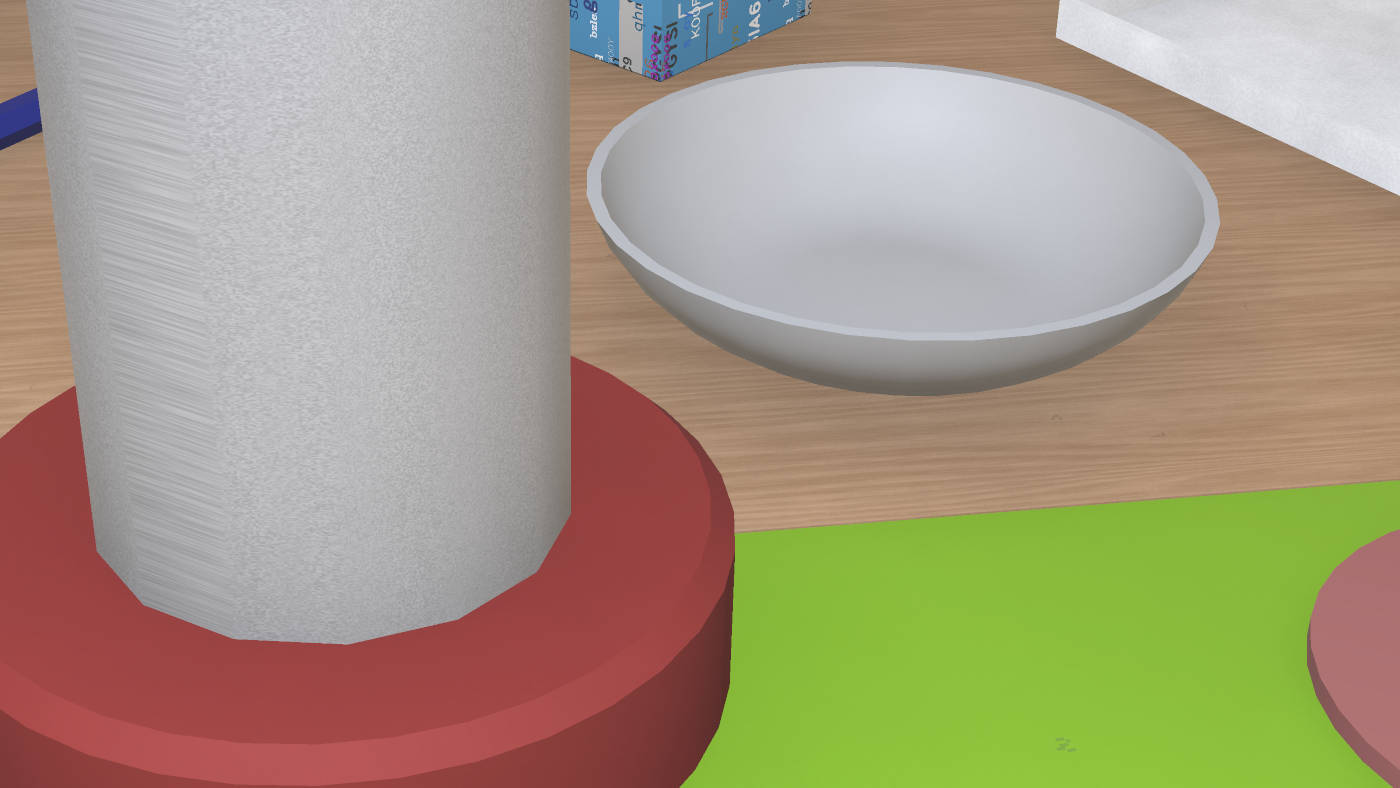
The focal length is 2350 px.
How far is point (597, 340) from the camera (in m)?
0.493
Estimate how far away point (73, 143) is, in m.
0.316
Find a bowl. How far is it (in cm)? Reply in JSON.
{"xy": [901, 222], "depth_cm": 53.3}
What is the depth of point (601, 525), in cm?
37.1
